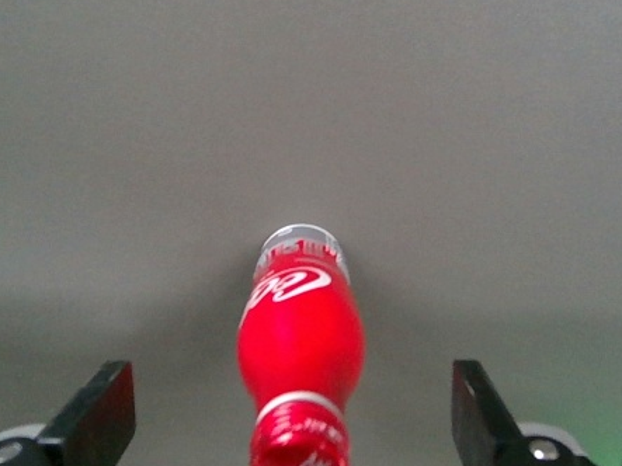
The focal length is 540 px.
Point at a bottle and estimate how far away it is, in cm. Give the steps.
Position in the image: (301, 341)
Endpoints: (242, 371), (360, 371)
Span in pixels = 360 − 242 = 118 px
Physical span ≈ 4.2 cm
Distance = focal length × physical span ÷ span in pixels = 540 × 4.2 ÷ 118 = 19.2 cm
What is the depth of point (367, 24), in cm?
29.9
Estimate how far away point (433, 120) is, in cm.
31.1
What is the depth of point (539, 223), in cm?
32.7
